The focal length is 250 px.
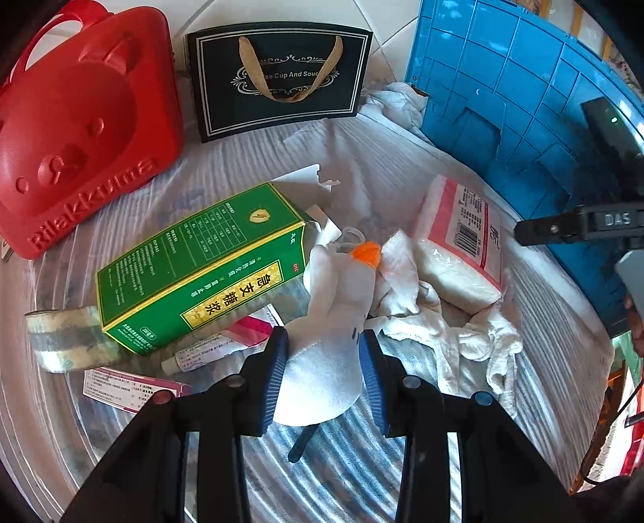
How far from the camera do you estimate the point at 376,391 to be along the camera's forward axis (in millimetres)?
76

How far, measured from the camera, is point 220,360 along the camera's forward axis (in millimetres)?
156

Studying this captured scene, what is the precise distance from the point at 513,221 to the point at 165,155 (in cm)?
45.5

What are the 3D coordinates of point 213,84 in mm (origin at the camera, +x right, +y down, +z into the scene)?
(-139, -246, 232)

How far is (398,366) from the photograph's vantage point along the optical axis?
85 mm

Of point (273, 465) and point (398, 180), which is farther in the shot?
point (398, 180)

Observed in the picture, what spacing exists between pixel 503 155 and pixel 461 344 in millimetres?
247

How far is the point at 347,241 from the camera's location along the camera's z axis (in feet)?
0.717

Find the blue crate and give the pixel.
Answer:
(523, 101)

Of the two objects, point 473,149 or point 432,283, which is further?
point 473,149

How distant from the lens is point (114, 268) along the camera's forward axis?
12.7 centimetres

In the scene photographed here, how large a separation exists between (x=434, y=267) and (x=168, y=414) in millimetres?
174

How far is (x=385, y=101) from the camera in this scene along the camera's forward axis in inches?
16.98

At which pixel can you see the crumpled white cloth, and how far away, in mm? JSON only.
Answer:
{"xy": [455, 334], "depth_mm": 154}

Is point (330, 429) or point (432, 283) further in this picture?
point (432, 283)

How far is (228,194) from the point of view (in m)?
0.243

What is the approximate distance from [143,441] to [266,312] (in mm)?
134

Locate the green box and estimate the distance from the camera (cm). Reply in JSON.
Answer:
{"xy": [201, 266], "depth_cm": 13.6}

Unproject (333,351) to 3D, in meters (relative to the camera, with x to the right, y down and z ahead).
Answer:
(0.006, 0.038, 0.116)

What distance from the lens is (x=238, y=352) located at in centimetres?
16.0
